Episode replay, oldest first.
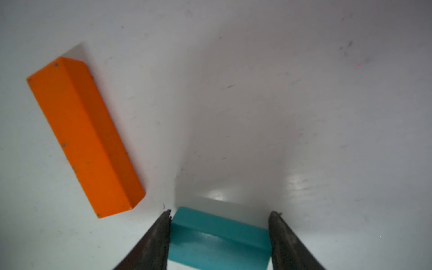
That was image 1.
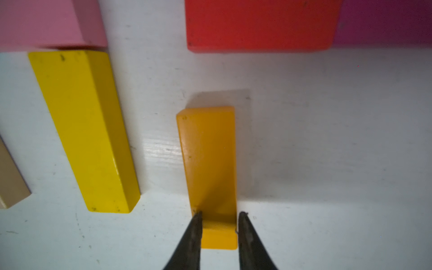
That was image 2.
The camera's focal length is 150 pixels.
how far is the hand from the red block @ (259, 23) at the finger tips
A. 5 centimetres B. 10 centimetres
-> B.
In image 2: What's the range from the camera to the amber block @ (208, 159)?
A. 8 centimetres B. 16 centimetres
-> A.
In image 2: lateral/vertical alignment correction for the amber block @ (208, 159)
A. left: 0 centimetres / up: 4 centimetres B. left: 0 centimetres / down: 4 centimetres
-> A.
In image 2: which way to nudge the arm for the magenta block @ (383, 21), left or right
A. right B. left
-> A.
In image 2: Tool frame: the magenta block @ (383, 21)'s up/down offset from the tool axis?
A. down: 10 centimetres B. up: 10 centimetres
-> B.
